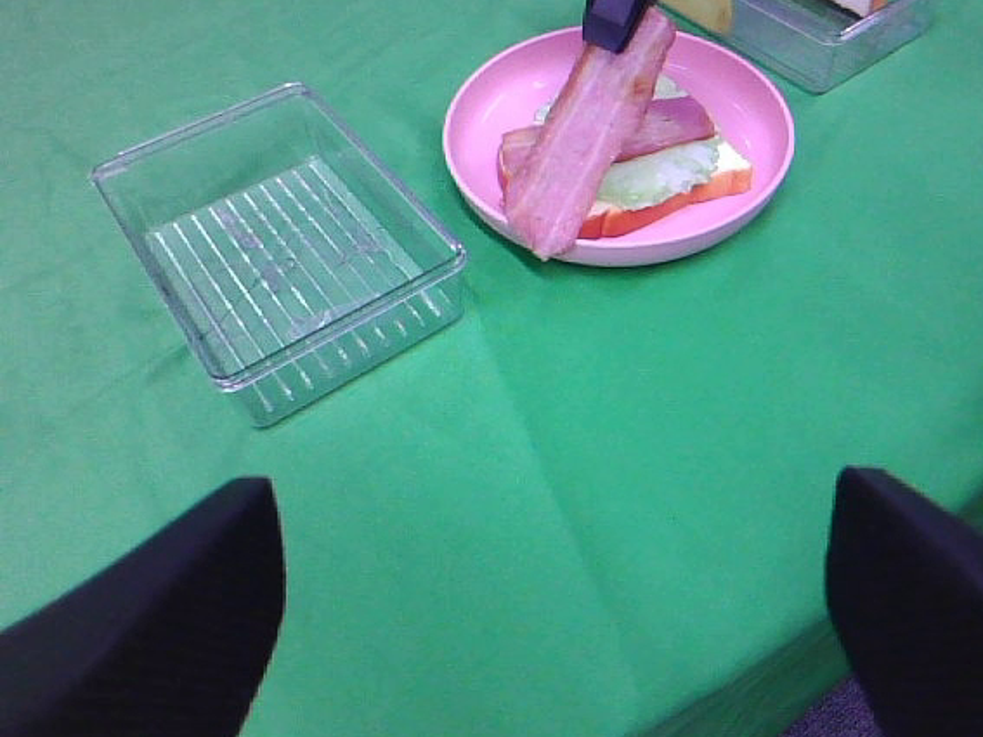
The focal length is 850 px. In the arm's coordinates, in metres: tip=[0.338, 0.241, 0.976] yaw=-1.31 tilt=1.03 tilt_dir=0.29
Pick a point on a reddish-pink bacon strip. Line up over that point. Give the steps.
Reddish-pink bacon strip: at (602, 101)
Going straight down, the gripper lands: below the picture
Error right in the picture ~ 0.023 m
Error up in the picture ~ 0.295 m
Picture right, in the arm's axes = (cos(yaw), sin(yaw)) = (cos(-1.31), sin(-1.31)) = (0.258, -0.966)
Picture up, in the arm's axes = (-sin(yaw), cos(yaw)) = (0.966, 0.258)
Move = error right * picture right + error up * picture up = 0.023 * (0.258, -0.966) + 0.295 * (0.966, 0.258) = (0.291, 0.054) m
Target = tip + move = (0.338, 0.241) + (0.291, 0.054) = (0.629, 0.295) m
Distance to move = sqrt(0.291**2 + 0.054**2) = 0.296 m
Already lined up (within 0.02 m)? 0.296 >= 0.02, so no
